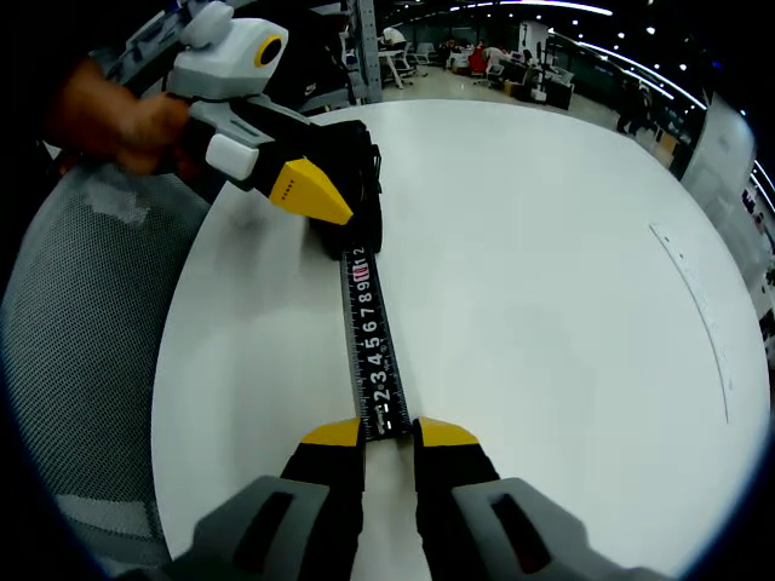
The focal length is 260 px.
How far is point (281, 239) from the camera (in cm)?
21.0
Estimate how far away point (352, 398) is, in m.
0.136
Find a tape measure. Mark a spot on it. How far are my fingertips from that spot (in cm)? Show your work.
Where the fingertips would meet: at (399, 417), depth ≈ 12.5 cm
Tape measure: at (380, 400), depth ≈ 12.1 cm
Forward = object depth - fingertip depth = 12.1 - 12.5 = -0.4 cm
Right of the fingertips ≈ -1.0 cm
Down from the fingertips ≈ -1.2 cm
Total distance = √(forward² + right² + down²) = √((-0.4)² + (-1.0)² + (-1.2)²) = 1.6 cm
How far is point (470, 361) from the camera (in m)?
0.143
